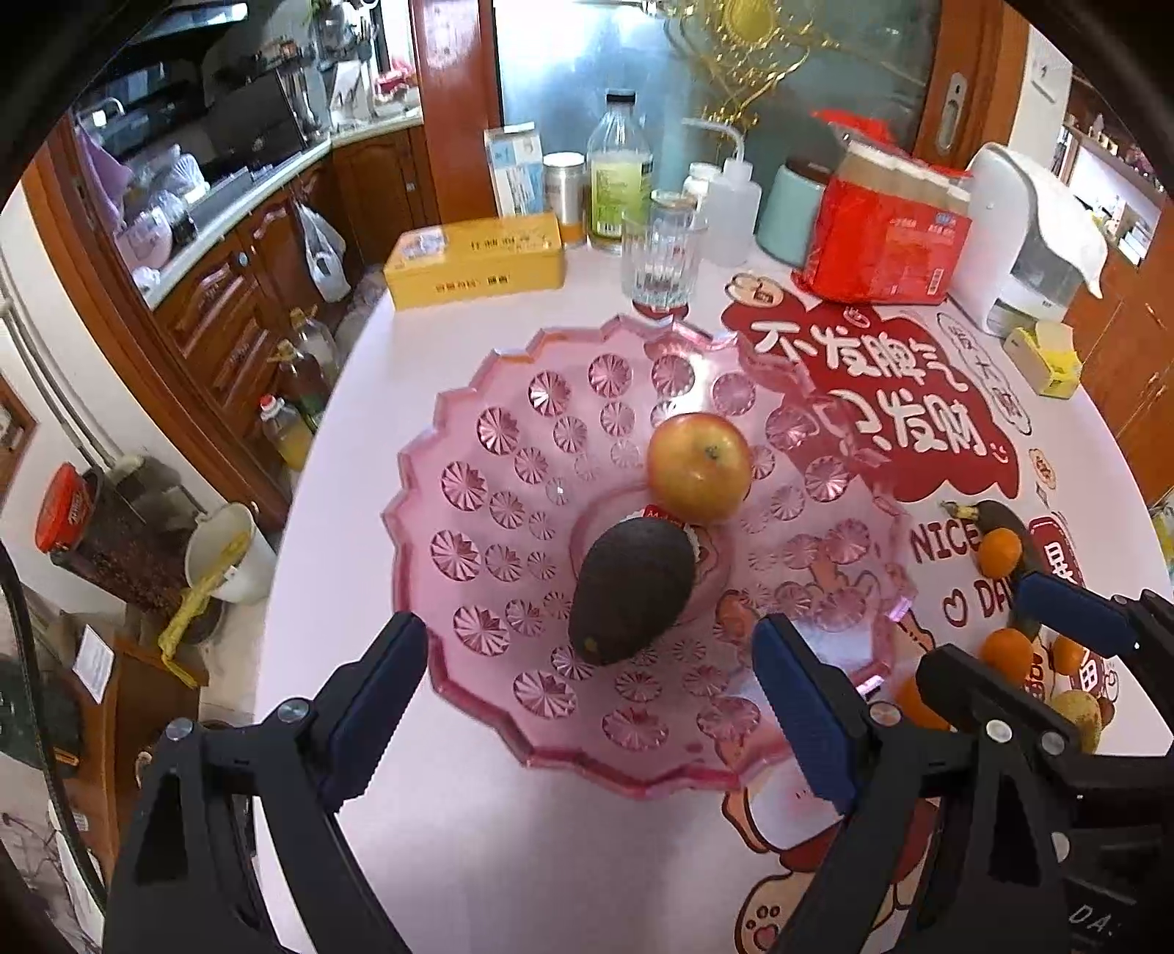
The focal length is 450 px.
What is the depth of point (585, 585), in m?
0.208
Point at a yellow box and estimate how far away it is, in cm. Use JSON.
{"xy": [483, 256], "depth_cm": 38.9}
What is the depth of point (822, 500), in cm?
24.7
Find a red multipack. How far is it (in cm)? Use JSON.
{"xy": [894, 223], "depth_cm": 33.8}
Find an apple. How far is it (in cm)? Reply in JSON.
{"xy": [698, 459], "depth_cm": 24.0}
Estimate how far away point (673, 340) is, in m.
0.288
